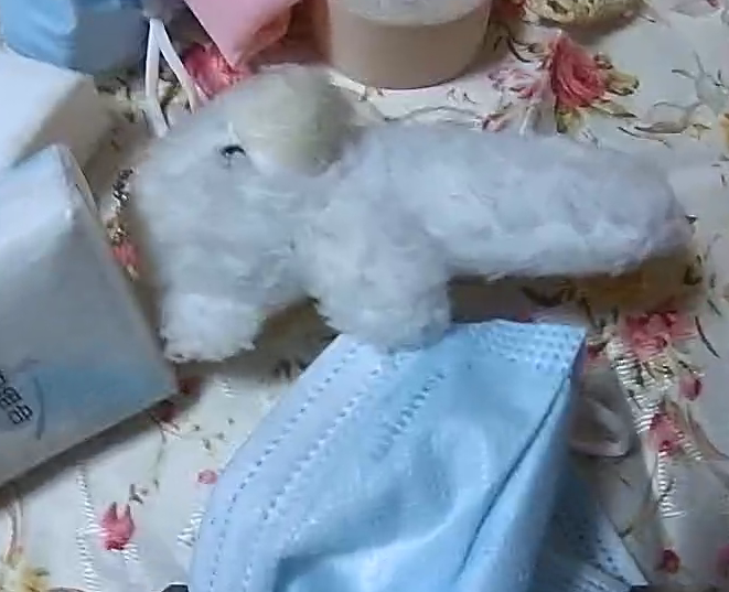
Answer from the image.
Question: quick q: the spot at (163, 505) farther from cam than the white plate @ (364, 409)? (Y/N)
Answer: no white plate visible

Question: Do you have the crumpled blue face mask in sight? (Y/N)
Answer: Y

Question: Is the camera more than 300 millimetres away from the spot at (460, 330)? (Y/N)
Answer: N

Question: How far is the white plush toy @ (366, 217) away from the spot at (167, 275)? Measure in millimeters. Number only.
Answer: 39

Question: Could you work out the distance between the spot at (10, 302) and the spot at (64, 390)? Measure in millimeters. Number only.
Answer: 23

